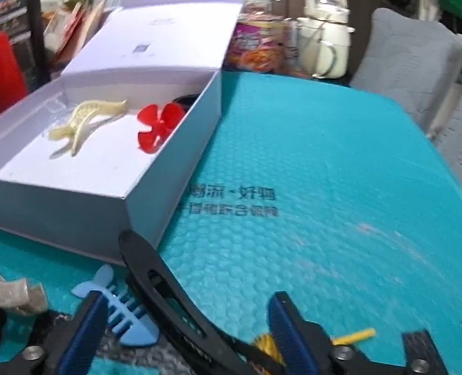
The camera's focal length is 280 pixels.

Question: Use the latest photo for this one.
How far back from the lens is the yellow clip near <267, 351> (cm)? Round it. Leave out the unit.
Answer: 11

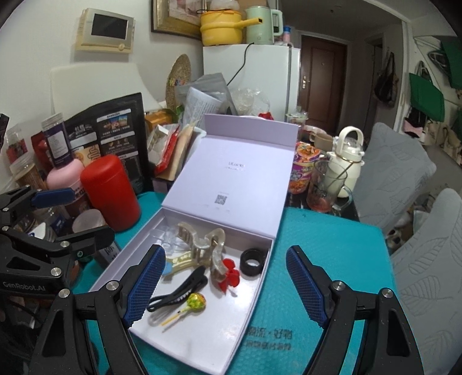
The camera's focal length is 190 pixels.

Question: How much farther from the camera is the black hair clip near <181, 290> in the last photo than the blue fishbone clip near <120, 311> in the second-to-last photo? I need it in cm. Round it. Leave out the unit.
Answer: 11

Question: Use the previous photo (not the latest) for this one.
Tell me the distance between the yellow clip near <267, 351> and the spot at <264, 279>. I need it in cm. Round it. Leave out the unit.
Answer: 6

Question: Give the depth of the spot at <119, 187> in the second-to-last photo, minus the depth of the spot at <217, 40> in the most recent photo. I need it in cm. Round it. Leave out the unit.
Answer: -52

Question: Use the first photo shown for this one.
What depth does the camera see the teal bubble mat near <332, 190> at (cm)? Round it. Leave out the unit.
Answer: 23

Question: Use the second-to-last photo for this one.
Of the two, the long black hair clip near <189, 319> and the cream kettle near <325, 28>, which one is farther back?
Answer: cream kettle

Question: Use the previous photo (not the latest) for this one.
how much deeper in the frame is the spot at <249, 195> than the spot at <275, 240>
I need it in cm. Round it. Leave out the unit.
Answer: 4

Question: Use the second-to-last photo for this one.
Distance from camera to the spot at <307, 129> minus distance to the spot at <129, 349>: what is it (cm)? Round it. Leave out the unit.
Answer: 18

